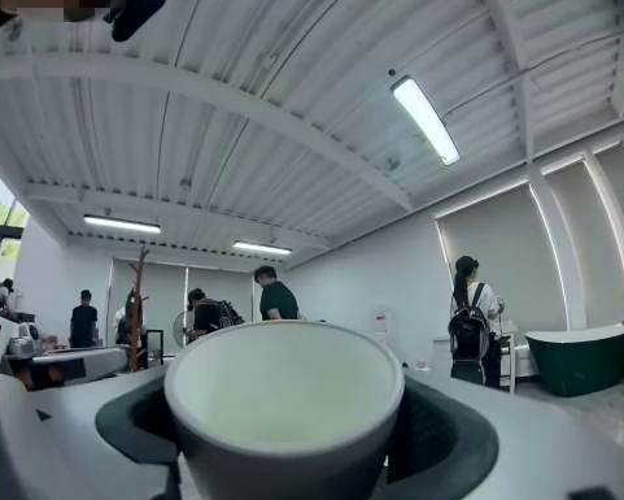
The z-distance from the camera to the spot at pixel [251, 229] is 3.562 m.
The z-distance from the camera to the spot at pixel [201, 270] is 4.683 m.
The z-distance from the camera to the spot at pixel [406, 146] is 1.875 m.
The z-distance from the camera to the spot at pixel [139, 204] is 2.346 m.
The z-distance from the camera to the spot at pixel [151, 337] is 3.041 m.
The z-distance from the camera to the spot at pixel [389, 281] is 3.748 m.
